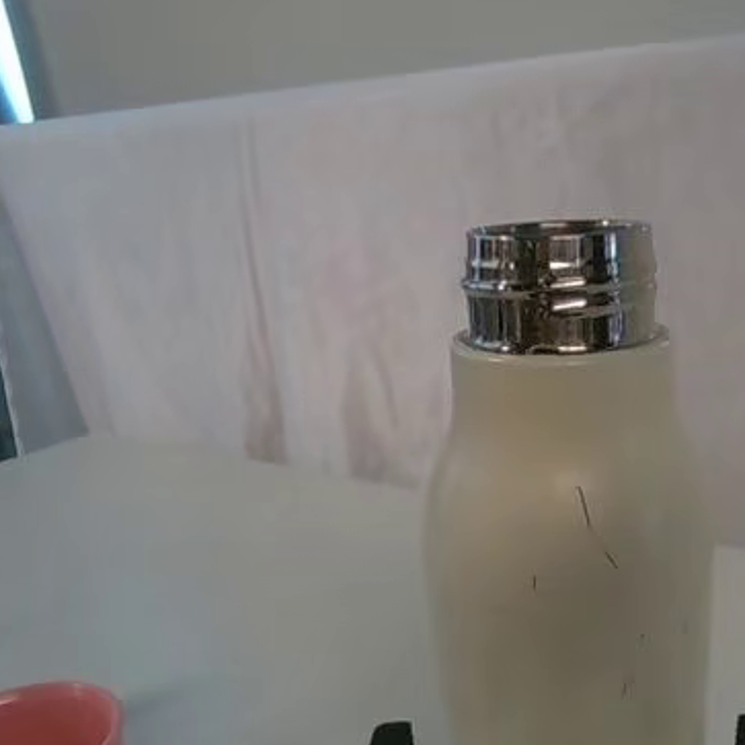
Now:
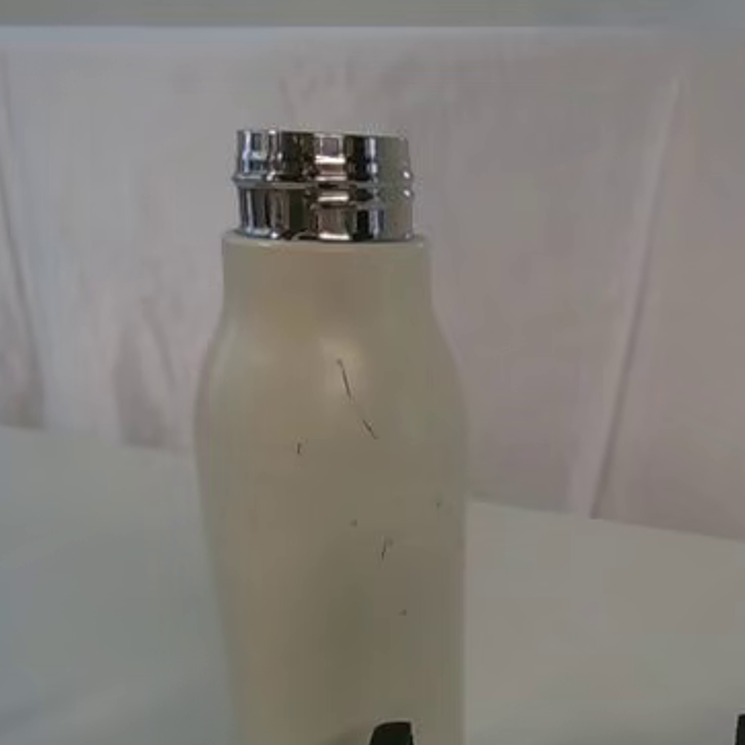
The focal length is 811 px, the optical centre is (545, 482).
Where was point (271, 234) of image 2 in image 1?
[502, 348]
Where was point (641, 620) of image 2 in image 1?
out of view
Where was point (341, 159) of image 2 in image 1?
[579, 262]
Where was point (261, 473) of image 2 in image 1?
[493, 607]
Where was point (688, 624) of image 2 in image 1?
out of view
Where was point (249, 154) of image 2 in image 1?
[479, 263]
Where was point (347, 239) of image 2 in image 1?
[585, 349]
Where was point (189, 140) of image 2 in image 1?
[408, 184]
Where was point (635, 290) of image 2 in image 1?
out of view
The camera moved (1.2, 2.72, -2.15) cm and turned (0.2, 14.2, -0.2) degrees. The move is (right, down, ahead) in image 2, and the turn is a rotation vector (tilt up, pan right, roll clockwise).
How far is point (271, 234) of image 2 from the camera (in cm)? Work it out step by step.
In image 1: (502, 348)
Lens distortion: small
Without the rotation = (502, 348) rotated by (-0.2, -14.2, 0.2) degrees = (294, 344)
Shift in y = 344 − 234 = 110 px
Pixels from centre = 344 − 482 = -138 px
Depth = (focal length × move down − pixels from centre × move ahead) / shift = (811 × 2.72 − (-138) × (-2.15)) / 110 = (2205.92 − 296.7) / 110 = 1909.22 / 110 = 17.4 cm
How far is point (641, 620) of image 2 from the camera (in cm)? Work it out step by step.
In image 1: out of view, so can't triangulate
Depth by eye ≈ 42.8 cm
